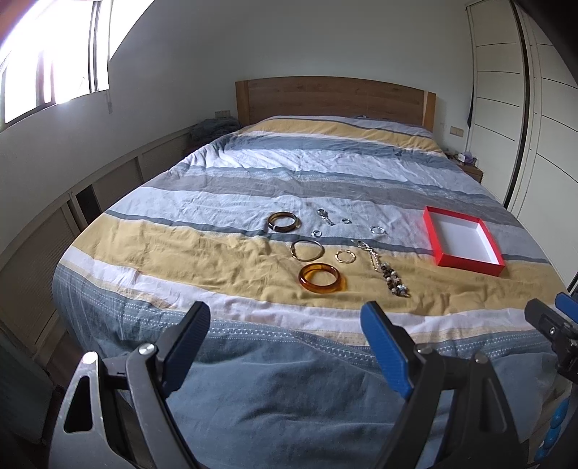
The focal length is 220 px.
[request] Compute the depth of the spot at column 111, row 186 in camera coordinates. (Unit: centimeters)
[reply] 111.4 centimeters.
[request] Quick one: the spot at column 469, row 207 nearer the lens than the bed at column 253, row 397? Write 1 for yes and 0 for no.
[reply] 0
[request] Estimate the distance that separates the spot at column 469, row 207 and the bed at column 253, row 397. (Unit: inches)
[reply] 33.9 inches.
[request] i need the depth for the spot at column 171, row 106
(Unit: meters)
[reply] 1.440 meters.
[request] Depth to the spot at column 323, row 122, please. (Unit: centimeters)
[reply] 146.3 centimeters.
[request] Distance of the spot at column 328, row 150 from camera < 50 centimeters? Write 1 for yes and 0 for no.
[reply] 0
